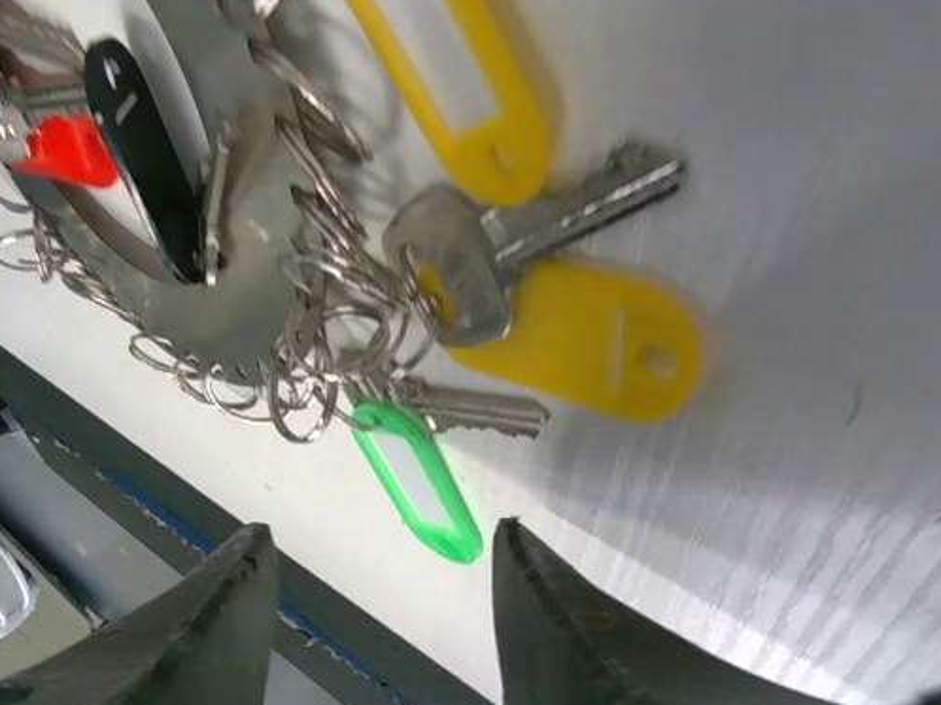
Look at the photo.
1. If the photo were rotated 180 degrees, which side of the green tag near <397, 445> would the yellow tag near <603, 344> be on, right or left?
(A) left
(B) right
A
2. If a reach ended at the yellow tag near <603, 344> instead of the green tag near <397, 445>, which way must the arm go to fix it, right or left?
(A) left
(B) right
A
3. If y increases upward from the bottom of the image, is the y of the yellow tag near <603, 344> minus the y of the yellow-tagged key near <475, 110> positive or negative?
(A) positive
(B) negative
B
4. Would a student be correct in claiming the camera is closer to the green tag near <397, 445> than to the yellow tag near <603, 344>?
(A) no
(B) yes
A
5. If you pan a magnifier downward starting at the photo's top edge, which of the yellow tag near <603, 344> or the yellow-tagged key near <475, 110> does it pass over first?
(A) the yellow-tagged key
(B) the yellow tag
A
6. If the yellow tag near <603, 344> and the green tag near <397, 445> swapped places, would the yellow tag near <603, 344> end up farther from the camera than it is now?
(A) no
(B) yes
B
